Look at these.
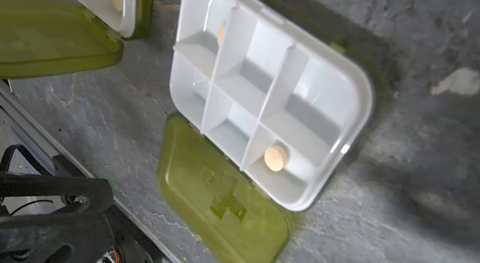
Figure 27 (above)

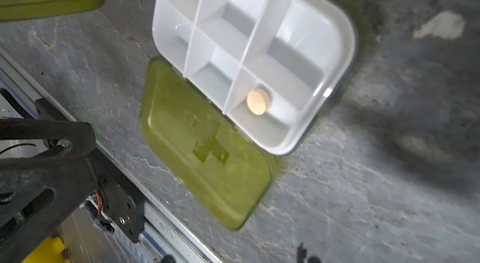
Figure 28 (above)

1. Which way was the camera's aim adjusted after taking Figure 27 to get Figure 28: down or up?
down
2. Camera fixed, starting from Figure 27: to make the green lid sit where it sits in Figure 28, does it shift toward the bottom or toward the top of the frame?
toward the top
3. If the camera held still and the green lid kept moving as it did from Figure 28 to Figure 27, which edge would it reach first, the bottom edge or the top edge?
the bottom edge
